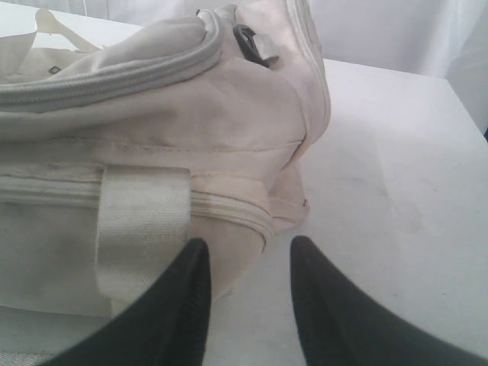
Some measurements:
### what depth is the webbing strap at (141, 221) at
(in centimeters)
17.3 cm.

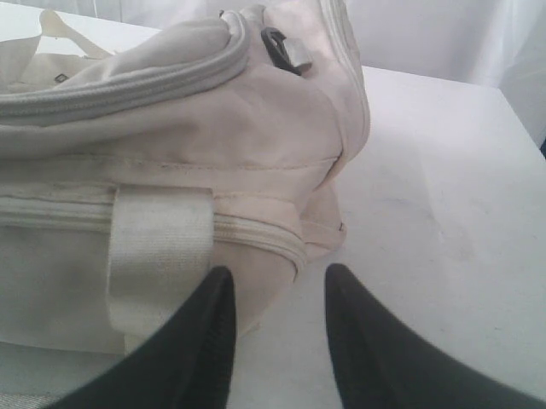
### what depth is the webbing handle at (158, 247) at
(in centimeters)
17.3 cm.

